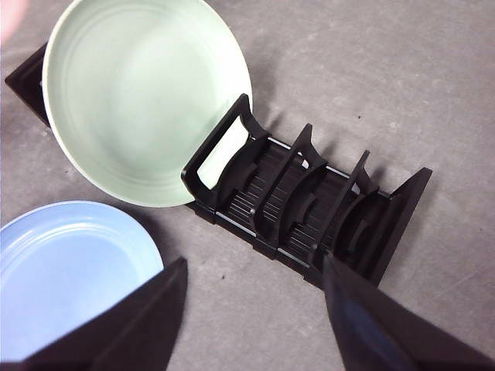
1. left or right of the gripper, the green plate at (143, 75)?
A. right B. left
B. left
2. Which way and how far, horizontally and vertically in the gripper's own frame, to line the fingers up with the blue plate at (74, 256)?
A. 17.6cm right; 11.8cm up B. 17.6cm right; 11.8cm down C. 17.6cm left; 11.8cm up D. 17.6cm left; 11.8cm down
D. 17.6cm left; 11.8cm down
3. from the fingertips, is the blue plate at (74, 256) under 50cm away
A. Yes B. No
A. Yes
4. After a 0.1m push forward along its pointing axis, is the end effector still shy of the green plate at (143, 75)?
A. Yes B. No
A. Yes
